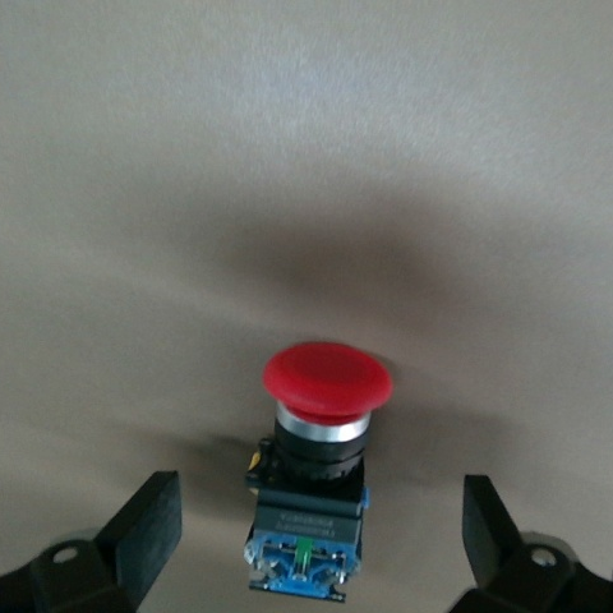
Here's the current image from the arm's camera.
by how far is the red button at <326, 383> above or below the gripper axis in the wrist cam image
I need it in centimetres.
Answer:
4.0 cm up
